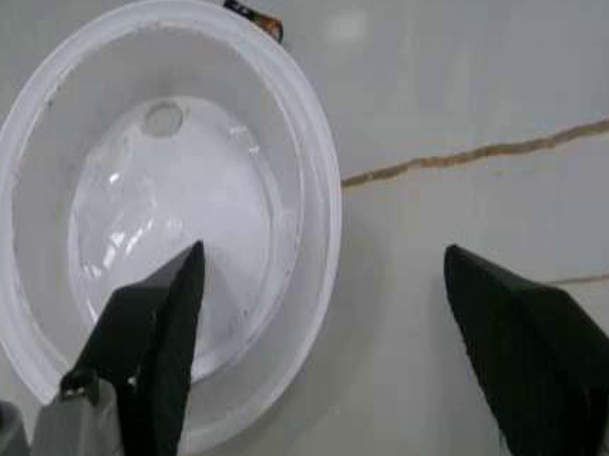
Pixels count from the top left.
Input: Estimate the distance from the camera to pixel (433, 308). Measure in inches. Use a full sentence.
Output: Judging by eye, pixel (433, 308) is 4.9 inches from the camera.
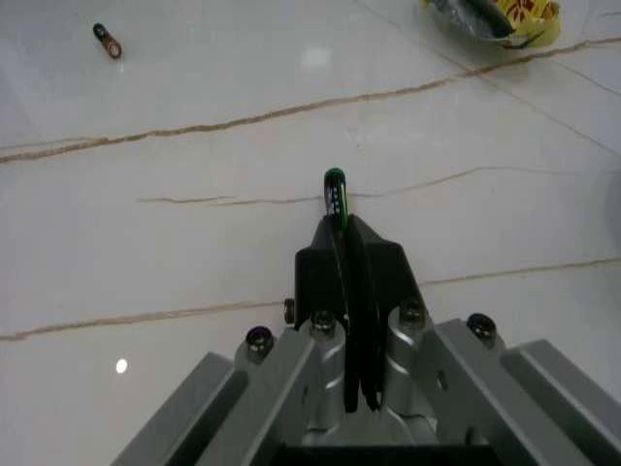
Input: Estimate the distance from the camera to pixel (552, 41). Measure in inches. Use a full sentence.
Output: Judging by eye, pixel (552, 41) is 7.1 inches from the camera.
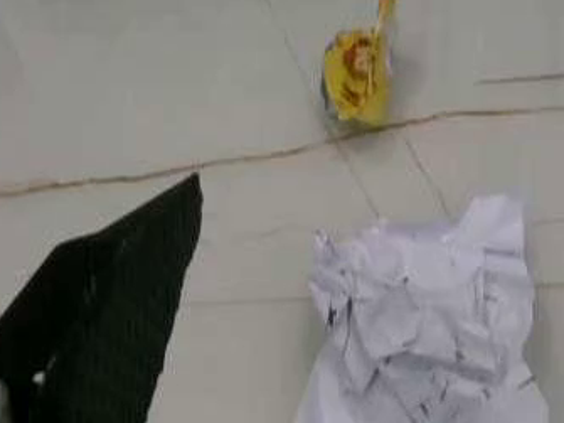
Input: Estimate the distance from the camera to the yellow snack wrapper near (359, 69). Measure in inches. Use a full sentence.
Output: Judging by eye, the yellow snack wrapper near (359, 69) is 16.1 inches from the camera.
